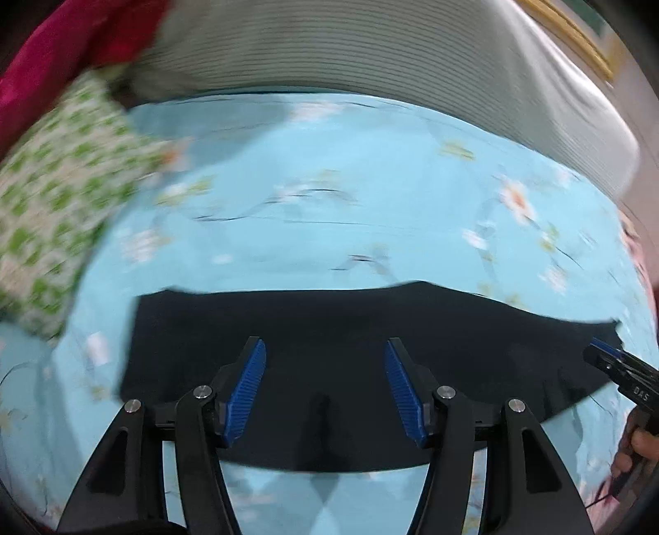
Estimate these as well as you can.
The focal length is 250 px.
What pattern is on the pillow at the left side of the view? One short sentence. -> It has a check-like pattern of green patches on a pale background.
How far does the camera sit from the light-blue floral sheet at (329, 185)? -> 31.5 cm
How much distance separates the camera from the spot at pixel (350, 70)? -> 33.5 cm
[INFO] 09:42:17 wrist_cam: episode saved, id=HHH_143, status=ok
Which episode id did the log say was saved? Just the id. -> HHH_143
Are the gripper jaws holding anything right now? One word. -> No
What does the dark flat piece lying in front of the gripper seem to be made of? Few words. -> Black fabric
Camera distance of the spot at pixel (340, 491)? -> 16.6 cm
